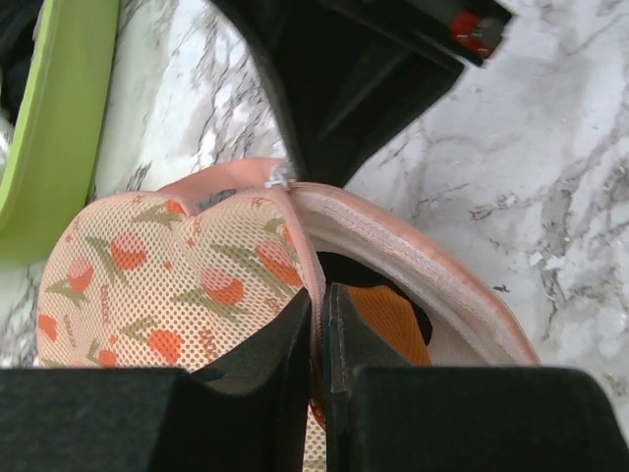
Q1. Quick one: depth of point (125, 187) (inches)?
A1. Approx. 14.2 inches.

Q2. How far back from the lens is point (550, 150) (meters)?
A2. Approx. 0.247 meters.

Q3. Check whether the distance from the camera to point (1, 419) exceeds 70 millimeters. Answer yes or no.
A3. No.

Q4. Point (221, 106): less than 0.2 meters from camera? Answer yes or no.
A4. No.

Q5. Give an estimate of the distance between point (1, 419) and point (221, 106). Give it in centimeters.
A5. Approx. 33.8 centimeters.

